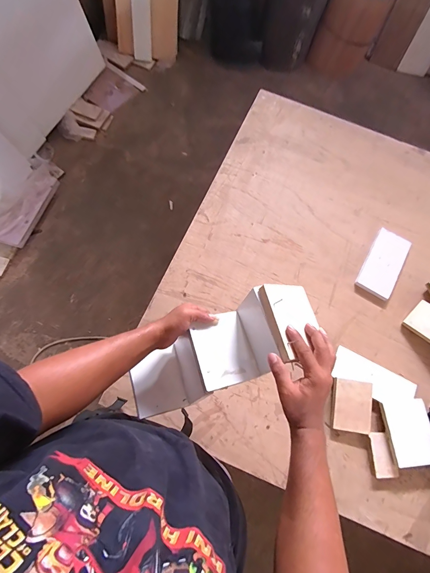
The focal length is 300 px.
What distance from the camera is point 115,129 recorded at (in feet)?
5.52

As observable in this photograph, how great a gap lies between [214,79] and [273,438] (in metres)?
2.05

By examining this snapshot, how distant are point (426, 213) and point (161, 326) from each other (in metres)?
0.93

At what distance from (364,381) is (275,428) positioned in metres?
0.26

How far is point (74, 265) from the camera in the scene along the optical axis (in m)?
1.51

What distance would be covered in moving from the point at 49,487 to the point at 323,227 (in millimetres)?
908

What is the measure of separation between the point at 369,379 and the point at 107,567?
710 mm

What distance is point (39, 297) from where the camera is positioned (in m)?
1.45

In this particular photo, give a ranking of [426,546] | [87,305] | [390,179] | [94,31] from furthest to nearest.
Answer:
[94,31], [87,305], [390,179], [426,546]

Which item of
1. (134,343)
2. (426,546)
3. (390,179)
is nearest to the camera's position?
(134,343)

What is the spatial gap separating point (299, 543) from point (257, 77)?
227.6cm

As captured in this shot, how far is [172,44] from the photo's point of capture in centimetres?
184.4

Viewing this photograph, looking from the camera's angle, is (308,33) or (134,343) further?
(308,33)

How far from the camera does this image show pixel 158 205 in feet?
5.40

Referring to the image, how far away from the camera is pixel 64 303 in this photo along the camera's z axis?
1.46 m

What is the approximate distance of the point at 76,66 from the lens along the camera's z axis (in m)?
1.63

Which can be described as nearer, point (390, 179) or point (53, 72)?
point (390, 179)

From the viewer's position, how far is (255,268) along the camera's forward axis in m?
0.88

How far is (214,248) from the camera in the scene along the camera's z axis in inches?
34.91

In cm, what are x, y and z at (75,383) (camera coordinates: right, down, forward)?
(-20.1, 14.0, 43.0)

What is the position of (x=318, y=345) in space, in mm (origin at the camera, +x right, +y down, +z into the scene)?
(168, 96, 484)

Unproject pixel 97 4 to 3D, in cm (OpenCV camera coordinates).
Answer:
(-65.0, -155.3, 164.3)

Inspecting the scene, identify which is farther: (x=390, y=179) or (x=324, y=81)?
(x=324, y=81)
